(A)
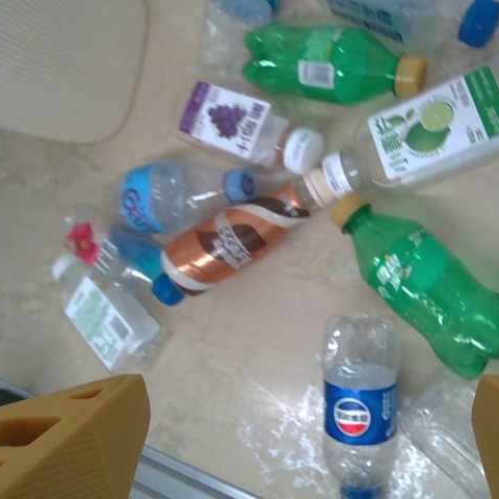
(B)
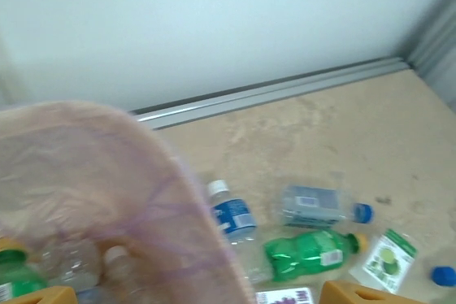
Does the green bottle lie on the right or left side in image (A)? Right.
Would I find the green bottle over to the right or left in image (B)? Right.
